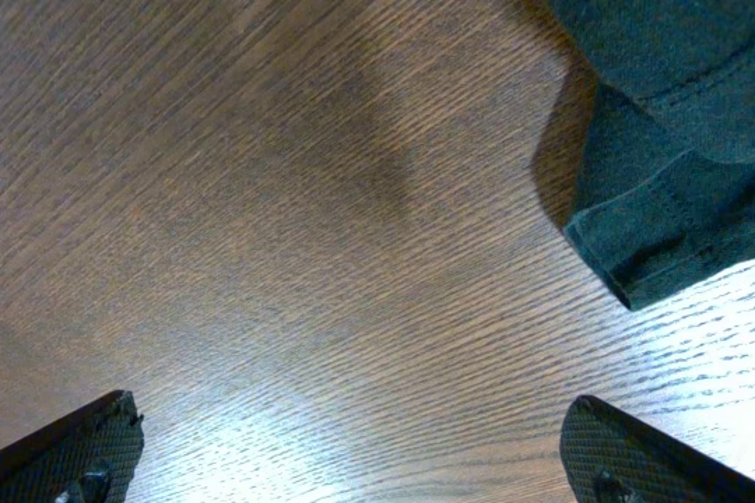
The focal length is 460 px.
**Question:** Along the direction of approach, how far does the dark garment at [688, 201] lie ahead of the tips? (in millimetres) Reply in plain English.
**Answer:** For the fingertips to be even with the dark garment at [688, 201], the arm must advance 46 millimetres.

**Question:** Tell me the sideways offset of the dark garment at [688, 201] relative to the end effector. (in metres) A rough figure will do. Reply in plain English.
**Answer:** I need to move sideways to line up with the dark garment at [688, 201], and the move is 0.09 metres to the right.

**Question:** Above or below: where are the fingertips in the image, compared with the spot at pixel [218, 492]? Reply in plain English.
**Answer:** In the image, the fingertips are above the spot at pixel [218, 492].

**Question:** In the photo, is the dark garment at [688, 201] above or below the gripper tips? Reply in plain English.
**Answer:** The dark garment at [688, 201] appears above the gripper tips in the photo.

